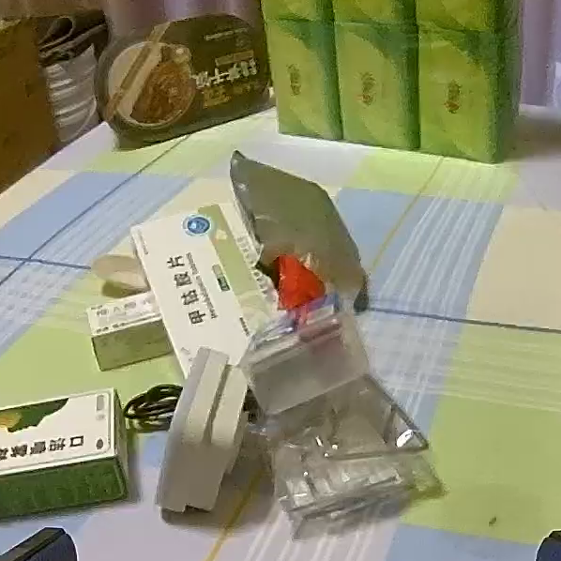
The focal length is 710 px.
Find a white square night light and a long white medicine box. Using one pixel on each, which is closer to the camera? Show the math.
White square night light: at (202, 437), depth ≈ 29.7 cm
Long white medicine box: at (206, 292), depth ≈ 41.3 cm
Comparison: 29.7 < 41.3
Closer: white square night light
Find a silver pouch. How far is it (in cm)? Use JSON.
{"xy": [300, 217], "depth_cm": 45.6}
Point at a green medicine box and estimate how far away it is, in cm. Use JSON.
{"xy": [21, 458], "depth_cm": 32.6}
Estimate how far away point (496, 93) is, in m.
0.59
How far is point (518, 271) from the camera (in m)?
0.48
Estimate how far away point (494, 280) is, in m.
0.48
